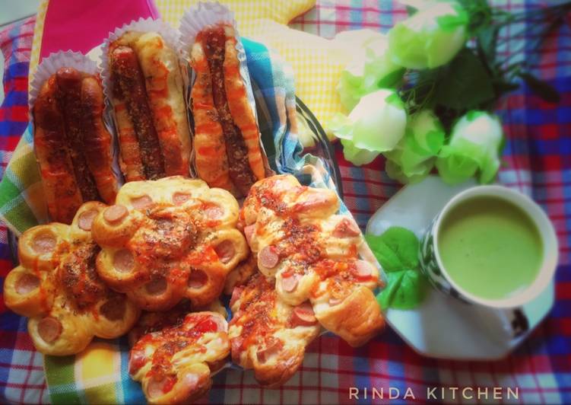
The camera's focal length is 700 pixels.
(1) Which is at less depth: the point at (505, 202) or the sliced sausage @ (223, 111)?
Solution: The point at (505, 202) is nearer.
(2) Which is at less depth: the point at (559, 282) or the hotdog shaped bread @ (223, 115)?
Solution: The point at (559, 282) is nearer.
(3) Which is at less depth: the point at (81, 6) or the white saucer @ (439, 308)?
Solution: The white saucer @ (439, 308) is nearer.
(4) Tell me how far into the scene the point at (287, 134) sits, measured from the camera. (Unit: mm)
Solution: It's 576 mm away.
